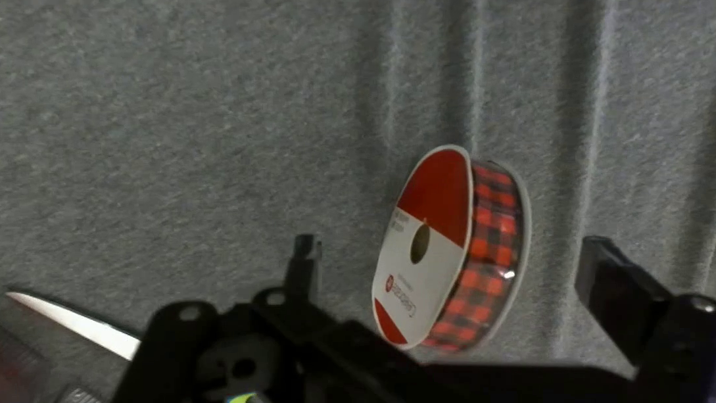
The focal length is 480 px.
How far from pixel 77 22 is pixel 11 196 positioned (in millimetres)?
91

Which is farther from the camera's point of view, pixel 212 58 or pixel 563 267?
pixel 563 267

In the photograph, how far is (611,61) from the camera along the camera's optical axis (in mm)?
266

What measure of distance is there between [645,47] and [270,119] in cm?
21.0

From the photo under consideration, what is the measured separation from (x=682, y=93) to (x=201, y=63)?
26.9 cm

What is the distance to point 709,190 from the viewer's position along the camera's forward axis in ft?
0.996

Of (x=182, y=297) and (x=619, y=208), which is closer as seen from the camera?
(x=182, y=297)

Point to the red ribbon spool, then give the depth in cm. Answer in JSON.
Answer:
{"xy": [444, 258], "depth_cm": 19.1}

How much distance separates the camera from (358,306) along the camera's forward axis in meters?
0.288

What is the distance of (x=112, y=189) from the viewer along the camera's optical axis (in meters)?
0.244

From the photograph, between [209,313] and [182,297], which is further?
[182,297]

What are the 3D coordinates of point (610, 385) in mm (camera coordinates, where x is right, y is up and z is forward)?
(47, -34, 89)

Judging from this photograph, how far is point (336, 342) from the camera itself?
3.60 inches

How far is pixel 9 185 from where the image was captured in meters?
0.236

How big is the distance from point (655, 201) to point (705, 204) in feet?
0.122

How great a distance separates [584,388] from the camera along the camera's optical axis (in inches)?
3.50

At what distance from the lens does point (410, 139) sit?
10.24 inches

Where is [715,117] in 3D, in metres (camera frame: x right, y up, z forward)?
(0.215, 0.051, 0.288)
